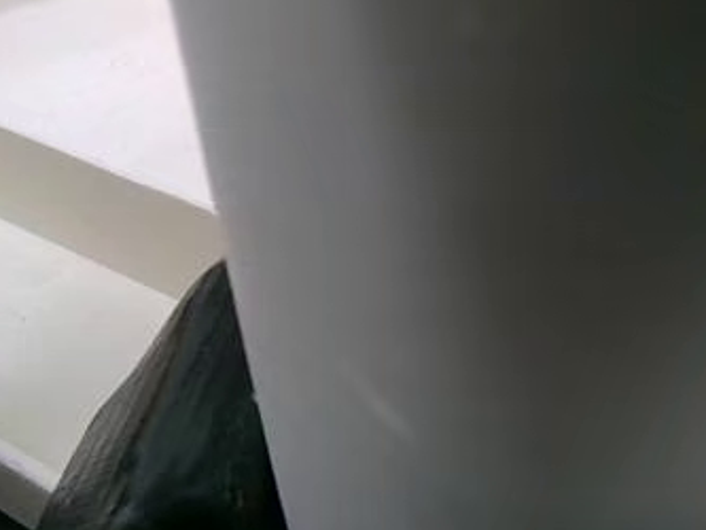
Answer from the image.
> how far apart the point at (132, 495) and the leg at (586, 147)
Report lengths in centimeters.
Approx. 4 centimeters
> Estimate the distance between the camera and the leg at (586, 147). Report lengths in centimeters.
Approx. 5 centimeters
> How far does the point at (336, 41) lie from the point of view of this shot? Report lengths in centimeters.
Approx. 5 centimeters
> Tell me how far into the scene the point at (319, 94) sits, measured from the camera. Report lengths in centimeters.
Approx. 5 centimeters
